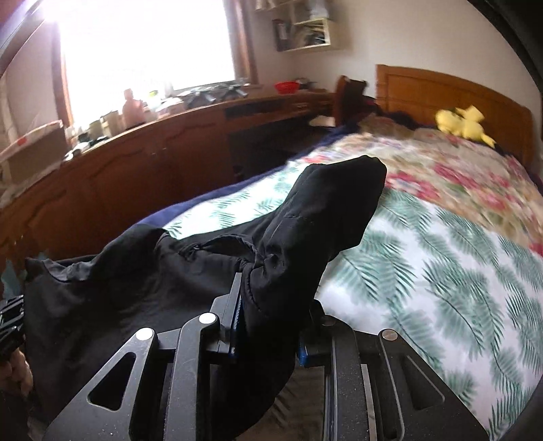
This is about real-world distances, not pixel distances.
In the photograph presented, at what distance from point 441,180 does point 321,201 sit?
686 millimetres

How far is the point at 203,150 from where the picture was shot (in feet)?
3.12

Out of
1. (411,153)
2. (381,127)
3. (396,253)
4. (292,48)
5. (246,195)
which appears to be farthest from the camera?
(292,48)

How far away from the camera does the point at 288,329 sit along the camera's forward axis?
85mm

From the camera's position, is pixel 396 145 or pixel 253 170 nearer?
pixel 396 145

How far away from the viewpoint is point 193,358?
56 mm

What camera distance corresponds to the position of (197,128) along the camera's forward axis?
88.4 cm

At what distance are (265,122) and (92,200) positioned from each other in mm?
1038

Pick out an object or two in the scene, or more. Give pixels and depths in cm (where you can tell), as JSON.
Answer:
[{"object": "red bowl", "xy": [286, 87], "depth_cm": 143.4}, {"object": "yellow plush toy", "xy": [465, 126]}, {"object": "long wooden desk", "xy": [152, 146], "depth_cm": 76.3}, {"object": "wooden headboard", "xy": [441, 88]}, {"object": "very bright window", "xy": [146, 44]}, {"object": "bed", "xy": [424, 244], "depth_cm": 30.6}]

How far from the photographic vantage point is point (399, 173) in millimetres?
555

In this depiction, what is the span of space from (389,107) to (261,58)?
1.12 meters

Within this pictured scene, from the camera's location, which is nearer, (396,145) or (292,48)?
(396,145)

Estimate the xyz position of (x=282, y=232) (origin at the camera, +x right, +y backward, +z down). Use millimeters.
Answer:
(8, -107, 4)

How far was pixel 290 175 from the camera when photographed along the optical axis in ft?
1.96

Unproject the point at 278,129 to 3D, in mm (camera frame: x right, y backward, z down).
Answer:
(85, -1286, -637)

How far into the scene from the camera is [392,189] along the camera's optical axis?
46.9 cm

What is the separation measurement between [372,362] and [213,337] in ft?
0.21

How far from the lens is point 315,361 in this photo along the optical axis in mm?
66
